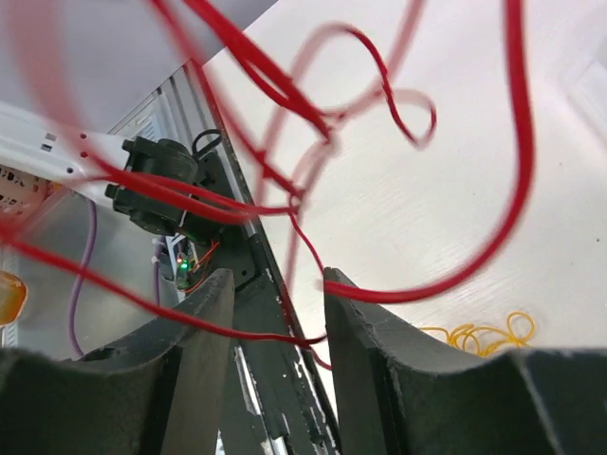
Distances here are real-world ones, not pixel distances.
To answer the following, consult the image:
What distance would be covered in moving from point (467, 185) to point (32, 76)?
62.0 cm

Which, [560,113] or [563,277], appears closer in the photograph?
[563,277]

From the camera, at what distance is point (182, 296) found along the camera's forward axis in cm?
49.3

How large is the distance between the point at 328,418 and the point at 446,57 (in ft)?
1.225

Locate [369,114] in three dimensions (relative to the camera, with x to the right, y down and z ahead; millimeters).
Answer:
(71, -124, 452)

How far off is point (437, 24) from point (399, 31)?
0.042 metres

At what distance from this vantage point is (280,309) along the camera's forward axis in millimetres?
424

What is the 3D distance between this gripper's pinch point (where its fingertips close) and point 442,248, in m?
0.255

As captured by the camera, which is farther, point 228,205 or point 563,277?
point 228,205

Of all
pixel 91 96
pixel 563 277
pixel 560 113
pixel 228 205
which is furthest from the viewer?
pixel 91 96

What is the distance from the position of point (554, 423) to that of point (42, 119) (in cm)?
42.2

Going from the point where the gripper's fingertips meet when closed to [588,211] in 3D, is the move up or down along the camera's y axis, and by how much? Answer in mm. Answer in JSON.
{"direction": "up", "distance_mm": 29}

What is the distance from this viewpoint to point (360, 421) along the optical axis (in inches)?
3.08

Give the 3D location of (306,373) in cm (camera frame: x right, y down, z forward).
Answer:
(0.3, 13.9, 38.7)

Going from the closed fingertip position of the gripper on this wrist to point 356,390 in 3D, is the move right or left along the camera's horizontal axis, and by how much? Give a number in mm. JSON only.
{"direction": "right", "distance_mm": 20}

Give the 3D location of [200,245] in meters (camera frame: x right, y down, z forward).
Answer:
(-0.125, 0.022, 0.490)

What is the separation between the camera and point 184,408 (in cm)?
7.2

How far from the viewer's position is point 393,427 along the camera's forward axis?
0.060m

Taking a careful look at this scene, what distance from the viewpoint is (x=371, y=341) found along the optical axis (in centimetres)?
8.2

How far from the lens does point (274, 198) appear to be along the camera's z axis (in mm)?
478

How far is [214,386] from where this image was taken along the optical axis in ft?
0.337

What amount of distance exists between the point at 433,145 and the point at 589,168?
0.126m

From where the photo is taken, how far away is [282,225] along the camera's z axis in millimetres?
459

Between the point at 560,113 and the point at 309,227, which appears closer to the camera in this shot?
the point at 560,113

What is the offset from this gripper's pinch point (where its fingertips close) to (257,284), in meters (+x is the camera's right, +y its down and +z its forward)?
(-0.041, 0.045, 0.297)

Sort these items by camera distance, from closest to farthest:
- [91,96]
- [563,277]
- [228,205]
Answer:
[563,277] → [228,205] → [91,96]

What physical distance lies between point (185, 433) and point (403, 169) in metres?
0.371
